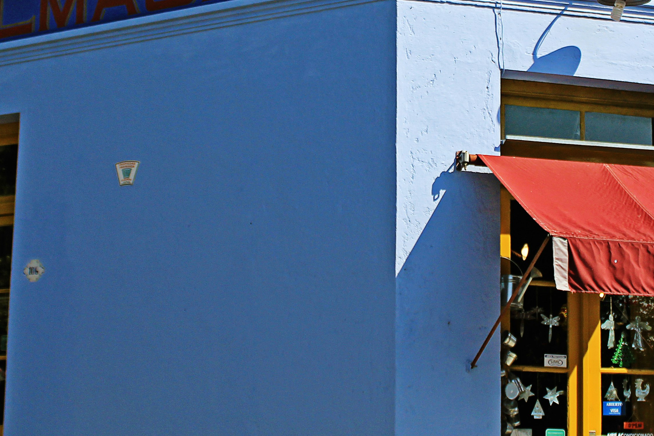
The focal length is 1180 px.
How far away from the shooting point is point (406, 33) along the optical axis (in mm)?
7282

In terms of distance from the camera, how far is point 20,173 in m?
8.66

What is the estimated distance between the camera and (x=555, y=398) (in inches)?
289

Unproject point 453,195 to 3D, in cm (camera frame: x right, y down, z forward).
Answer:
(78, -14, 719)

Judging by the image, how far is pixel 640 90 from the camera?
776cm

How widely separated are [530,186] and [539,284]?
81 cm

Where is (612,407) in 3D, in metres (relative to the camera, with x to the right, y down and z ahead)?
(1.82, 1.20, 7.41)

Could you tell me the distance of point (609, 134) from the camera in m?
7.78

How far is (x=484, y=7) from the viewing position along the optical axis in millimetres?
7435

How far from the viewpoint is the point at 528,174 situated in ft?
23.1

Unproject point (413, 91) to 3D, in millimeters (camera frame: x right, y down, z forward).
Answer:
(538, -785, 7234)

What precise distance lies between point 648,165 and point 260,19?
2.76m

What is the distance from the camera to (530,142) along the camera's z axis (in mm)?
7469

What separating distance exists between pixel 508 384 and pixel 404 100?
187 cm

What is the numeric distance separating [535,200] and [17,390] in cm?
393

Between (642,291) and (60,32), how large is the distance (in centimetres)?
460

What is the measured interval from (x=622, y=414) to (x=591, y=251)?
5.13 ft

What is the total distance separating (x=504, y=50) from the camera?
744 cm
